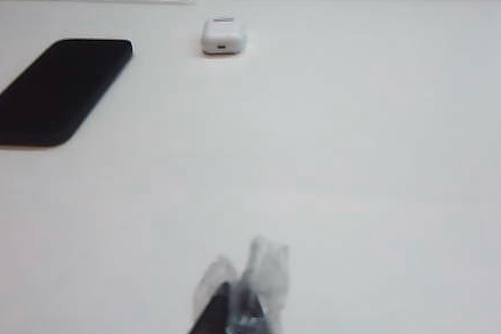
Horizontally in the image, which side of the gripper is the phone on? Left.
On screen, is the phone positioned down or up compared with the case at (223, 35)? Down.
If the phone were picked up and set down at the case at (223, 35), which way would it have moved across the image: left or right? Right.
